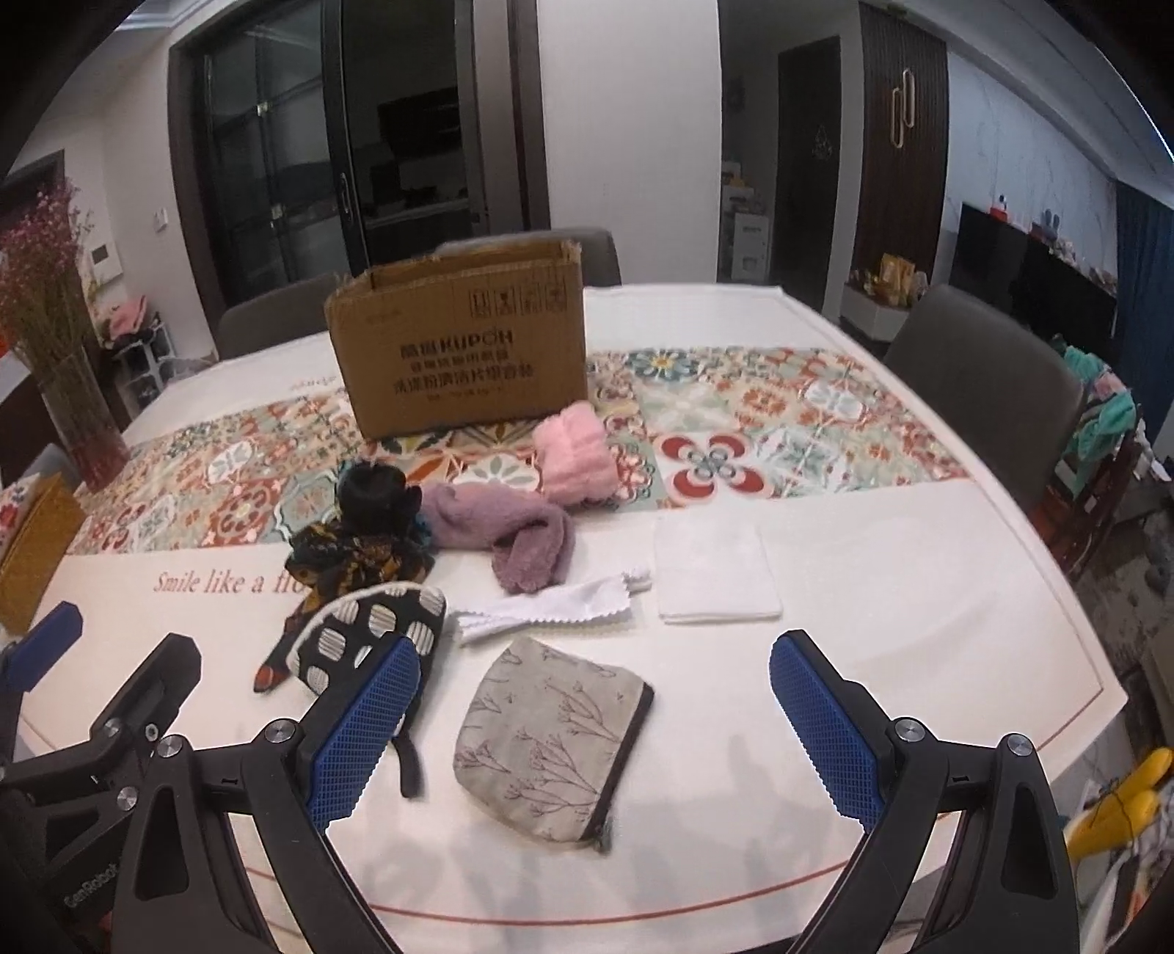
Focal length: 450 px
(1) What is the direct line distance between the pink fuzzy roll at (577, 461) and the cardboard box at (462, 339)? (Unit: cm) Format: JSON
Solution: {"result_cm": 16.3}
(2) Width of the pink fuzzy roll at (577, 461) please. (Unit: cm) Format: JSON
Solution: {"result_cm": 5.4}
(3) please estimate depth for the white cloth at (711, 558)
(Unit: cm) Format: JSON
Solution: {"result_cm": 29.8}
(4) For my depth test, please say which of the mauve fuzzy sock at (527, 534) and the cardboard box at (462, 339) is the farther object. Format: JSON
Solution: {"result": "cardboard box"}
